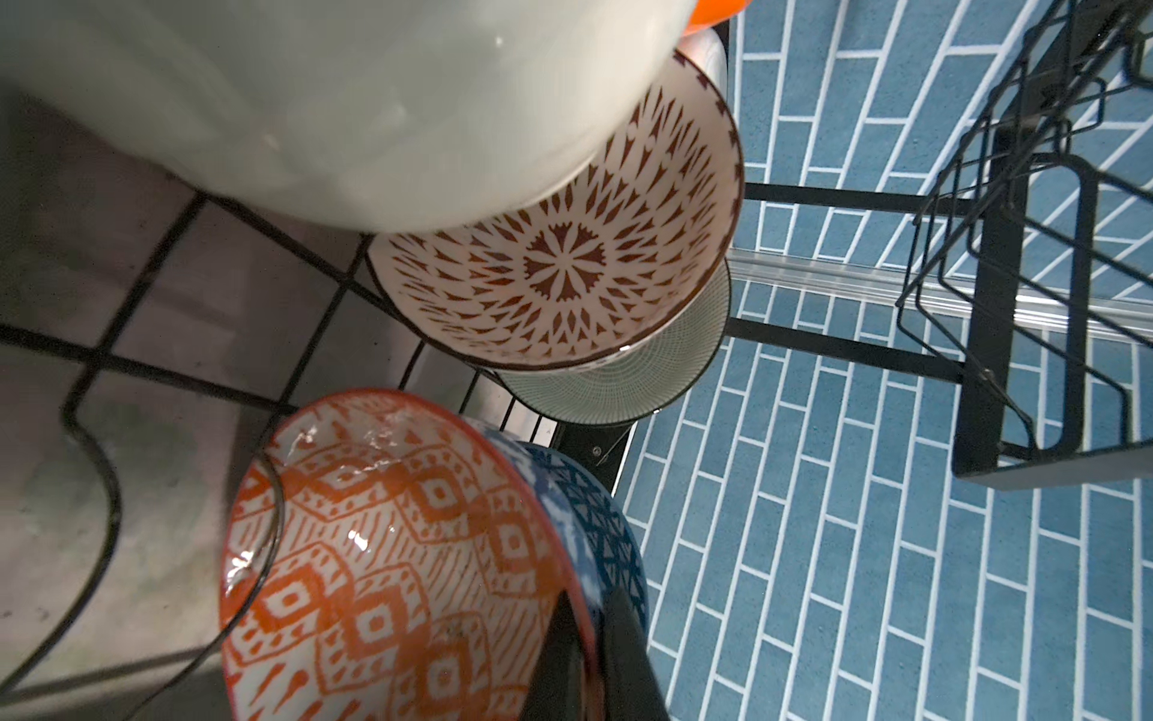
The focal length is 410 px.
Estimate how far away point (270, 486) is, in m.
0.112
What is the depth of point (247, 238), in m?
0.112
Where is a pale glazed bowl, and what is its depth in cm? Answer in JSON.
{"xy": [538, 289], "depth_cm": 15.9}
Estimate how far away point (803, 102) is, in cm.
41.5
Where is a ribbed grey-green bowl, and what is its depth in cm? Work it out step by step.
Location: (618, 392)
Edges: (536, 411), (727, 318)
Size in the image = √((727 - 536)² + (411 - 318)²) = 212 px
Actual size ≈ 9.1 cm
Depth = focal length · actual size / size in the image = 410 · 9.1 / 212 = 17.6 cm
